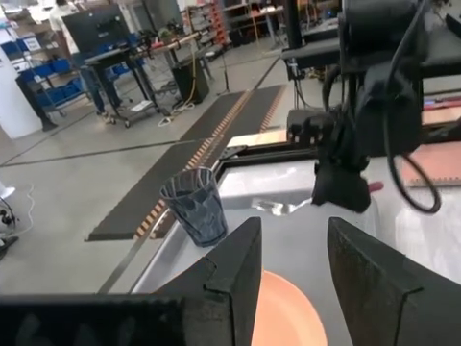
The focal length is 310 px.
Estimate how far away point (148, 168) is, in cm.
291.3
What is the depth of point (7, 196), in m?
3.127
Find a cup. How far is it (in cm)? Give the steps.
Pixel: (197, 207)
Endpoints: (180, 220), (218, 192)
Span in pixels = √((218 - 180)² + (220 - 192)²) = 47 px
Real span ≈ 7.4 cm
Distance = focal length × real span / span in pixels = 310 × 7.4 / 47 = 48.8 cm
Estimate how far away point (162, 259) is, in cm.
51.0
